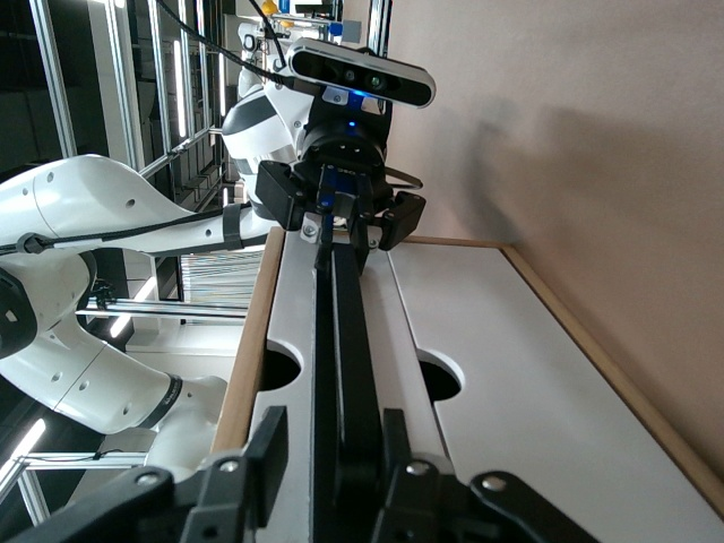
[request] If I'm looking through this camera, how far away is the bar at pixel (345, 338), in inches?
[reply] 7.3 in
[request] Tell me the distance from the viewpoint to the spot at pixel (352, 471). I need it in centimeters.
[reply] 13.9 cm
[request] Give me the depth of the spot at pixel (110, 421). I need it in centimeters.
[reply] 61.8 cm
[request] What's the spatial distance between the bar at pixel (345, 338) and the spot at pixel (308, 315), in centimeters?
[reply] 6.3 cm
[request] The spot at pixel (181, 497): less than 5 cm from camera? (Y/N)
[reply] N
